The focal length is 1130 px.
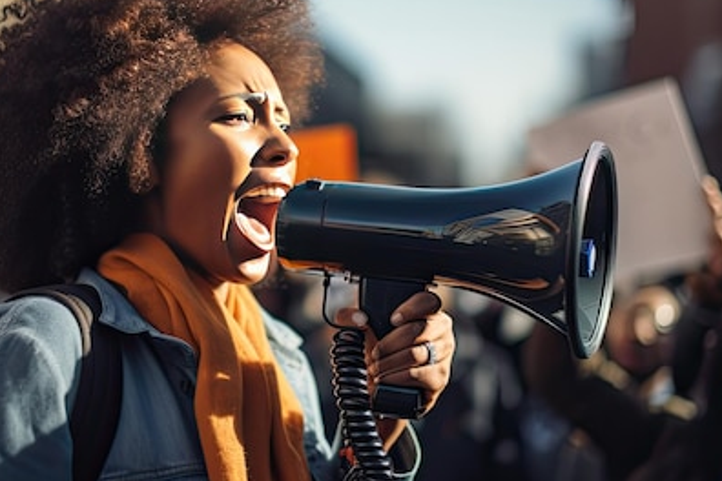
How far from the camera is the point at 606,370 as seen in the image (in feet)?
11.6

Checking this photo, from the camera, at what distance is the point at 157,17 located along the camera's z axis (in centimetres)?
203

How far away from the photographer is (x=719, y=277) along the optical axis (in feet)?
10.7

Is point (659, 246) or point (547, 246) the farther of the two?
point (659, 246)

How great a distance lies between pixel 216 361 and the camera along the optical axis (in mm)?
1892

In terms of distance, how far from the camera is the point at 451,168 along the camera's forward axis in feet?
259

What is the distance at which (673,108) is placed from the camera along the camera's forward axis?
3.41 metres

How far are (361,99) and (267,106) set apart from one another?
4205cm

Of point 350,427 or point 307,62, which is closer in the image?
point 350,427

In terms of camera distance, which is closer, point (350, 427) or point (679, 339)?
point (350, 427)

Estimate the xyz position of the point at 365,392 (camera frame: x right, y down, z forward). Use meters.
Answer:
(0.01, 0.26, 1.91)

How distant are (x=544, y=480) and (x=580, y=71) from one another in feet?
220

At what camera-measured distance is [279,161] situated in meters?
2.04

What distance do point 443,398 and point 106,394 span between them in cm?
274

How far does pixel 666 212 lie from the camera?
11.3 ft

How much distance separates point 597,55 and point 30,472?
6119 centimetres

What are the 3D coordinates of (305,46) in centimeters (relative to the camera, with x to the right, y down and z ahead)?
(-12, -41, 240)

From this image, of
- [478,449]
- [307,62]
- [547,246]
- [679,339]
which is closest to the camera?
[547,246]

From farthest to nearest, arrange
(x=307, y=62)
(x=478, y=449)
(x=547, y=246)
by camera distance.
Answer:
(x=478, y=449) > (x=307, y=62) > (x=547, y=246)

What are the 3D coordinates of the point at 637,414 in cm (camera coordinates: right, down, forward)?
(80, 50, 328)

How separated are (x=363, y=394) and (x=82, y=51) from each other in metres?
0.79

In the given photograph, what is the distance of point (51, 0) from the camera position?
2119 millimetres

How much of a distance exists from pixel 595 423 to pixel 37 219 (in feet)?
6.22
